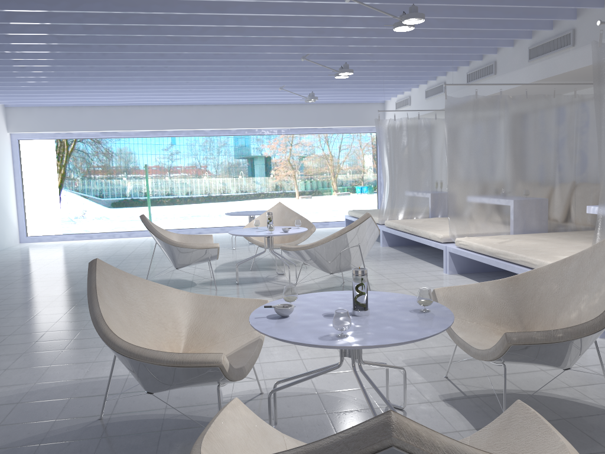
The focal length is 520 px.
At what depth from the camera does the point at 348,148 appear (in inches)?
480

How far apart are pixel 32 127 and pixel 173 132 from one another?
2470 millimetres

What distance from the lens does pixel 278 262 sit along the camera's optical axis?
21.8 ft

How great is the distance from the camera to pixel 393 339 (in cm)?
180

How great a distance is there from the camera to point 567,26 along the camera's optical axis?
5018mm

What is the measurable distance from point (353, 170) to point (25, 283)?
7.98 m

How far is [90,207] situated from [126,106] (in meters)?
2.86

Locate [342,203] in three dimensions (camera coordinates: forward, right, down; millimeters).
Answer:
(12296, 936, -548)

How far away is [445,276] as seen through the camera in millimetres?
5411

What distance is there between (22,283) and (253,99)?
5313mm

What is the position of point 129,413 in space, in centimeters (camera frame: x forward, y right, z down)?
(250, -82, 89)

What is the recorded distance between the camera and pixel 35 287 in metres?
5.55

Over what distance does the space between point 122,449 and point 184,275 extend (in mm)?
3846

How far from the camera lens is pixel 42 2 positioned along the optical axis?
4.13m

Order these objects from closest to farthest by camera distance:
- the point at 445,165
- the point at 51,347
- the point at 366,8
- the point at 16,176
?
1. the point at 51,347
2. the point at 366,8
3. the point at 445,165
4. the point at 16,176

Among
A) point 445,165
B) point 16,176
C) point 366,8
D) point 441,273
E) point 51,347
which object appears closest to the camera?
point 51,347

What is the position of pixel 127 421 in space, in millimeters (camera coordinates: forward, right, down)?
(2418, -806, 896)

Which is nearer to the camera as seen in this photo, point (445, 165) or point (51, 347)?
point (51, 347)

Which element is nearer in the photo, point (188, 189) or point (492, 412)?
point (492, 412)

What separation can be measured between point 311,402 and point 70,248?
23.9 feet

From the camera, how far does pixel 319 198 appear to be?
12195 millimetres

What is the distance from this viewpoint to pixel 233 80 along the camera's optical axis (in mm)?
7483

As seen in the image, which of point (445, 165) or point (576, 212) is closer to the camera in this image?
point (576, 212)
